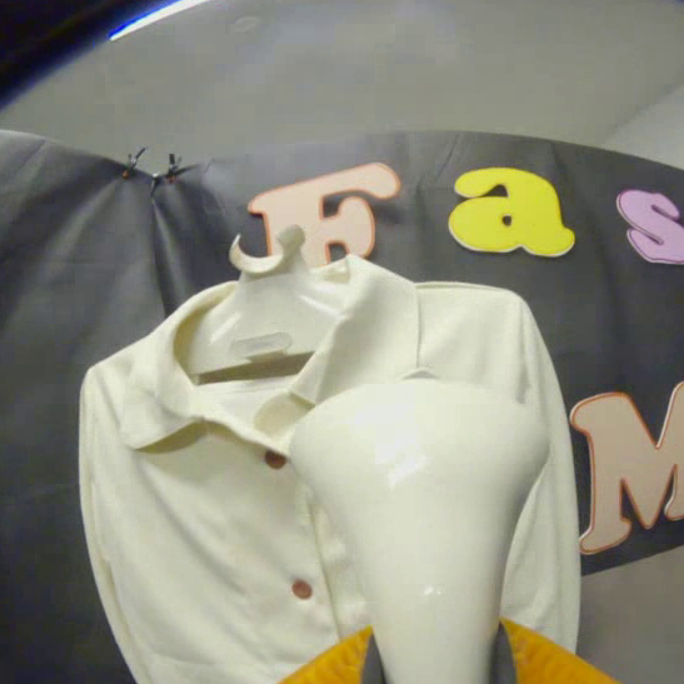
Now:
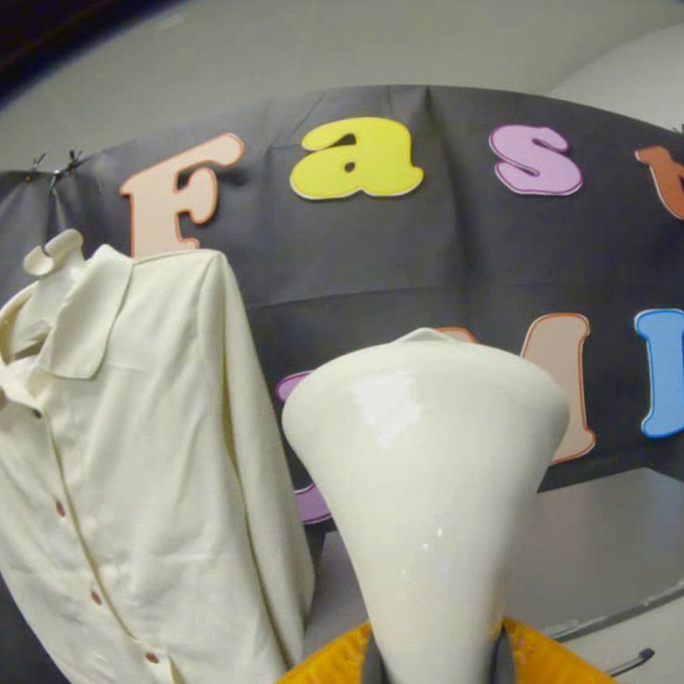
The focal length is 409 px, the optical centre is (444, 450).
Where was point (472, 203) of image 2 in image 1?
[613, 268]
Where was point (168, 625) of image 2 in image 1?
out of view
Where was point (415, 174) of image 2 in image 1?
[568, 236]
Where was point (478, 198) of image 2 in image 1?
[617, 263]
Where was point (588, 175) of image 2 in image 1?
out of view
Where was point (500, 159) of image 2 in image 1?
[630, 225]
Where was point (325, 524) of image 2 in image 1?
hidden
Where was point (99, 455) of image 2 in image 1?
hidden
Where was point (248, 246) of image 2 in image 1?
hidden
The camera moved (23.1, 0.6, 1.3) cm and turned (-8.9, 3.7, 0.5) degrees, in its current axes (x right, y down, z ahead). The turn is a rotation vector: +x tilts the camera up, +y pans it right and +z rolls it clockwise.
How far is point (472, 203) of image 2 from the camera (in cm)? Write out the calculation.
Same point in image 1: (613, 268)
Lens distortion: too large to triangulate
Depth by eye: about 59.1 cm
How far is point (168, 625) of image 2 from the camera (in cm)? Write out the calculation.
Same point in image 1: out of view, so can't triangulate
Depth by eye: about 26.8 cm
